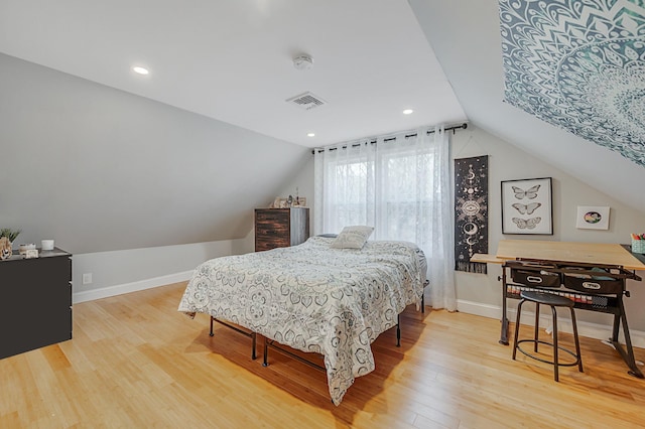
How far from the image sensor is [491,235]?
127 inches

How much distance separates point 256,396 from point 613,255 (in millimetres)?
3032

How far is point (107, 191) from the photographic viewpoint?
3.18 metres

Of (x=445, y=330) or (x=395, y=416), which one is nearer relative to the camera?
(x=395, y=416)

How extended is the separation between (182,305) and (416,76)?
2.96 metres

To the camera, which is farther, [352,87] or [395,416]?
[352,87]

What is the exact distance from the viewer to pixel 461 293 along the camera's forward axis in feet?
11.2

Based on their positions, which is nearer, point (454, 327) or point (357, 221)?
point (454, 327)

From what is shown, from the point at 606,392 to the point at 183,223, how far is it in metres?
5.11

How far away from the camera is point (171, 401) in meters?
1.77

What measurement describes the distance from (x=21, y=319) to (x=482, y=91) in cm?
446

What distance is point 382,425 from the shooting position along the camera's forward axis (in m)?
1.58

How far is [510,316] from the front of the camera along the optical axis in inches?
121

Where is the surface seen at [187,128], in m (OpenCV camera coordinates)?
(-1.55, -0.99, 3.07)

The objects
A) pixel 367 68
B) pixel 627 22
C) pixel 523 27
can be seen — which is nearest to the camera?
pixel 627 22

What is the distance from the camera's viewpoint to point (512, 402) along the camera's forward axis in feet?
5.82

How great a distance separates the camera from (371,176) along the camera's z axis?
3949mm

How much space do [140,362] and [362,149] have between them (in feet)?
11.7

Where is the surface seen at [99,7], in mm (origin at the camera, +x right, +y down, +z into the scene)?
(-1207, -1120, 1438)

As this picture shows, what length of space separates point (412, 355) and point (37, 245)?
170 inches

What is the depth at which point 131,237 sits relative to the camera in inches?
157

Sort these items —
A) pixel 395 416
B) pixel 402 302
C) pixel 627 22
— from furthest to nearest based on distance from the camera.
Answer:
1. pixel 402 302
2. pixel 395 416
3. pixel 627 22

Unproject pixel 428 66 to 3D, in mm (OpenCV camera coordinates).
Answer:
(818, -1135, 2045)
